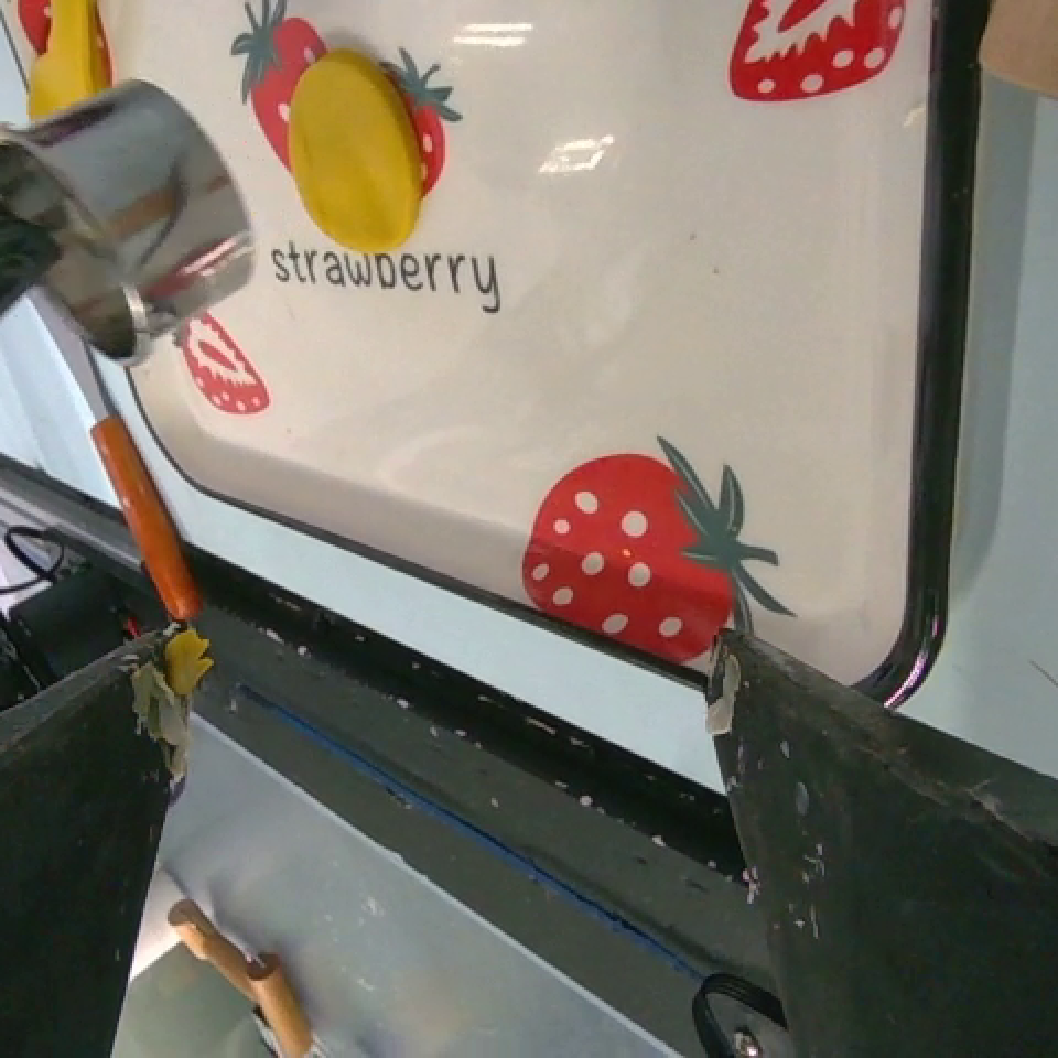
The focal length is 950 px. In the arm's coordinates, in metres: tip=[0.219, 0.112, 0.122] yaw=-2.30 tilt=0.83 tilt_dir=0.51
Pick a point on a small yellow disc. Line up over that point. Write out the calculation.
Small yellow disc: at (353, 133)
Where the gripper would land: (795, 410)
Offset right in the image ≈ -0.140 m
Offset up in the image ≈ 0.034 m
Image right, in the arm's axes = (cos(yaw), sin(yaw)) = (cos(-2.30), sin(-2.30)) = (-0.666, -0.746)
Image up, in the arm's axes = (-sin(yaw), cos(yaw)) = (0.746, -0.666)
Move = offset right × image right + offset up × image up = -0.140 × (-0.666, -0.746) + 0.034 × (0.746, -0.666) = (0.119, 0.082) m
New position = tip + move = (0.219, 0.112) + (0.119, 0.082) = (0.338, 0.194) m
Length of the move = √(0.119² + 0.082²) = 0.145 m
Already lined up (within 0.02 m)? 0.145 ≥ 0.02, so no
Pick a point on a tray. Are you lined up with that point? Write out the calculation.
Tray: at (600, 406)
Where the gripper would land: (795, 410)
Offset right in the image ≈ -0.053 m
Offset up in the image ≈ -0.020 m
Image right, in the arm's axes = (cos(yaw), sin(yaw)) = (cos(-2.30), sin(-2.30)) = (-0.666, -0.746)
Image up, in the arm's axes = (-sin(yaw), cos(yaw)) = (0.746, -0.666)
Move = offset right × image right + offset up × image up = -0.053 × (-0.666, -0.746) + (-0.020) × (0.746, -0.666) = (0.020, 0.053) m
New position = tip + move = (0.219, 0.112) + (0.020, 0.053) = (0.239, 0.165) m
Length of the move = √(0.020² + 0.053²) = 0.057 m
Lined up (within 0.02 m)? 0.057 ≥ 0.02, so no
